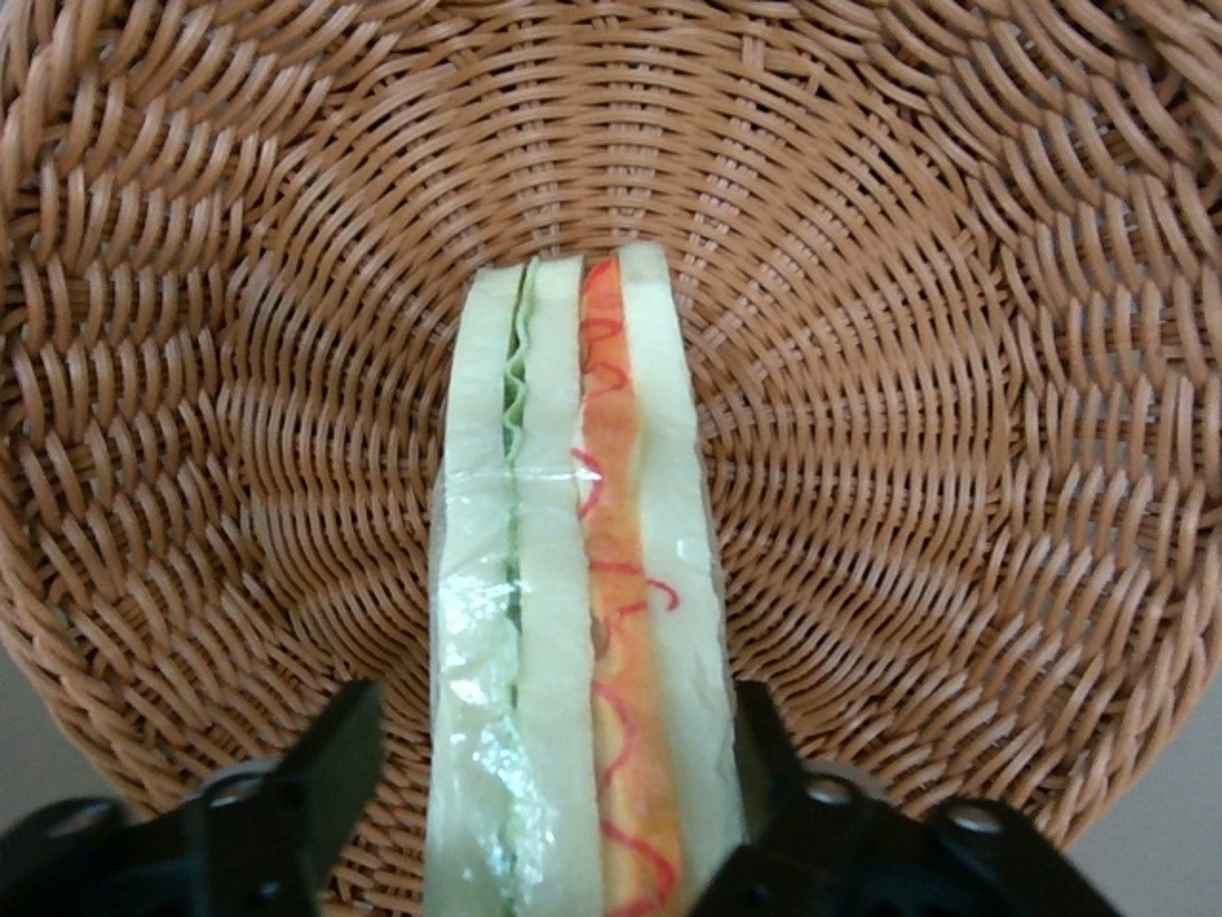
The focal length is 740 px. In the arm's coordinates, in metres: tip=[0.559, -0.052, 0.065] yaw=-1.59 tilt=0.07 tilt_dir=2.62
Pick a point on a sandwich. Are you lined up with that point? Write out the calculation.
Sandwich: pixel (573, 631)
Spot straight below the gripper: (561, 705)
Offset right in the image ≈ 0.006 m
Offset up in the image ≈ 0.032 m
Image right, in the arm's axes = (cos(yaw), sin(yaw)) = (cos(-1.59), sin(-1.59)) = (-0.019, -1.000)
Image up, in the arm's axes = (-sin(yaw), cos(yaw)) = (1.000, -0.019)
Move = offset right · image right + offset up · image up = 0.006 · (-0.019, -1.000) + 0.032 · (1.000, -0.019) = (0.032, -0.007) m
Goal = tip + move = (0.559, -0.052) + (0.032, -0.007) = (0.591, -0.059) m
Distance to move = √(0.032² + (-0.007)²) = 0.033 m
Lined up (within 0.02 m)? 0.033 ≥ 0.02, so no
